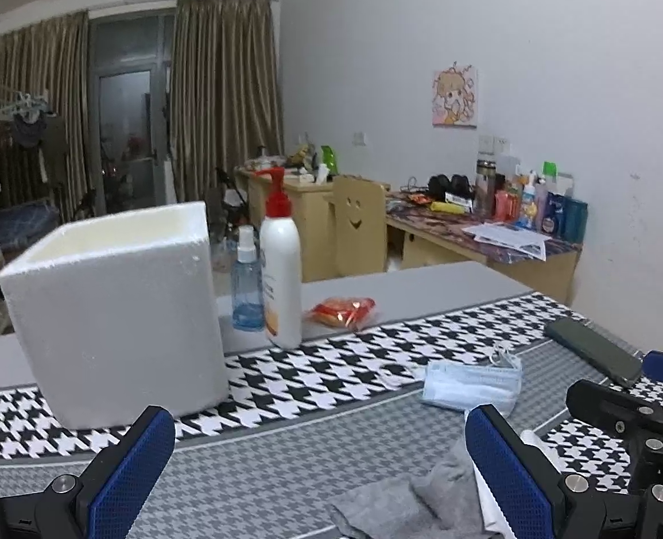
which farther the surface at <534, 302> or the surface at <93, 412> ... the surface at <534, 302>
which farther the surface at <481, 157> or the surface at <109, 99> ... the surface at <109, 99>
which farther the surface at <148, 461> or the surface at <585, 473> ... the surface at <585, 473>
